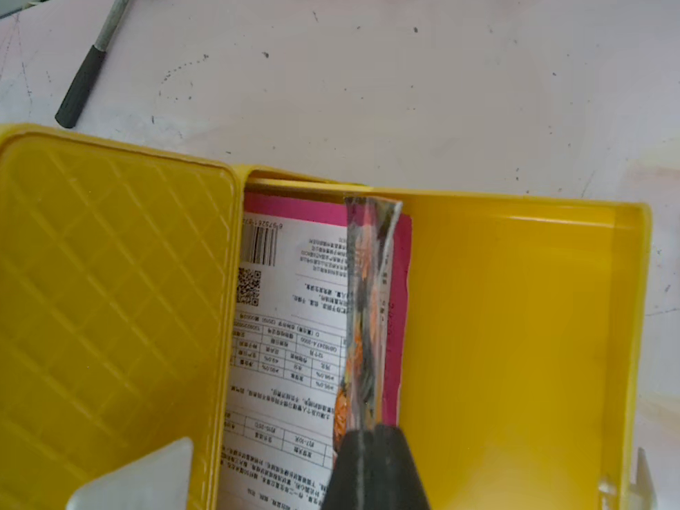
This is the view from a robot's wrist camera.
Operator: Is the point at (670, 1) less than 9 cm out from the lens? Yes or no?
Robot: No
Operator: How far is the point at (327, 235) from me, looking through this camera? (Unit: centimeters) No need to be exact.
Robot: 21 cm
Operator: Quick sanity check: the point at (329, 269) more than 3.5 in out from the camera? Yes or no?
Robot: Yes
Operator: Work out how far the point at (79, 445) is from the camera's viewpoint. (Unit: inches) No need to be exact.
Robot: 5 in
